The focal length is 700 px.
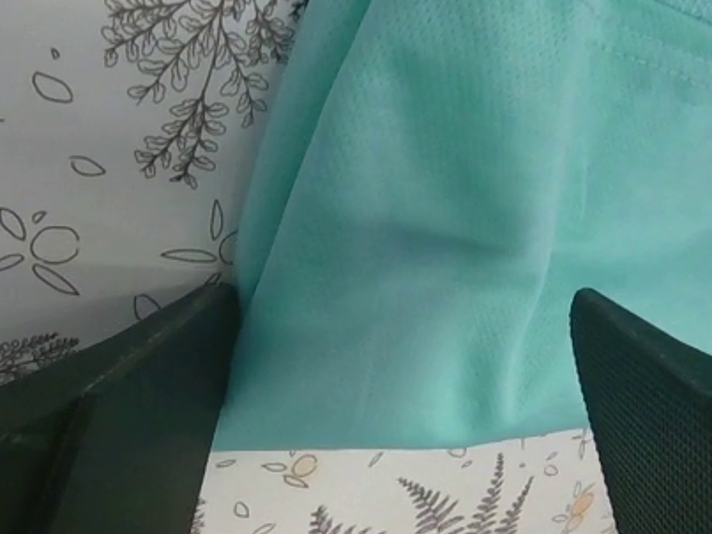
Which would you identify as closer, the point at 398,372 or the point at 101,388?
the point at 101,388

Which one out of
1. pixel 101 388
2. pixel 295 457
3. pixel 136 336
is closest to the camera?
pixel 101 388

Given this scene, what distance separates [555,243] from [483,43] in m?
0.07

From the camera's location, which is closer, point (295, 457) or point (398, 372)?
point (398, 372)

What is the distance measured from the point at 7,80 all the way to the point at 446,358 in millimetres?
100

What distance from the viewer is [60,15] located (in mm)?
114

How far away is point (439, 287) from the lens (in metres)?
0.15

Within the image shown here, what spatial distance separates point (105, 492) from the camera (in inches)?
3.66

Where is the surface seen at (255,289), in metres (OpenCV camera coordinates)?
(-0.020, 0.004, 0.142)

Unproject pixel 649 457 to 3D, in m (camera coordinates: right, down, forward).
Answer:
(0.043, 0.027, 0.099)

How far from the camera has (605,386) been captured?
4.78 inches

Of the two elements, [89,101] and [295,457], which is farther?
[295,457]

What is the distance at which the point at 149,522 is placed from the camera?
108 mm

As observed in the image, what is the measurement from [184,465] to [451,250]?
0.07 m

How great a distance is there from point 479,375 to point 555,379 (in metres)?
0.04

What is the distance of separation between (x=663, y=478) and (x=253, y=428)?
86 millimetres

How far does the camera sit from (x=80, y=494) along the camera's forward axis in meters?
0.09

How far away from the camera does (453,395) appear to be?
0.523 feet

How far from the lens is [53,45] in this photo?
11.6cm

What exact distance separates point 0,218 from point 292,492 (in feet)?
0.36

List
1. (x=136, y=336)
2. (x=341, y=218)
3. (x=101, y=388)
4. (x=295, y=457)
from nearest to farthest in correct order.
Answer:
(x=101, y=388)
(x=136, y=336)
(x=341, y=218)
(x=295, y=457)

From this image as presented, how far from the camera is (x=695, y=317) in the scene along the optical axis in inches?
8.78

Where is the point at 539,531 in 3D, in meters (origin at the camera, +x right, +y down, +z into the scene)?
(0.075, 0.107, 0.284)
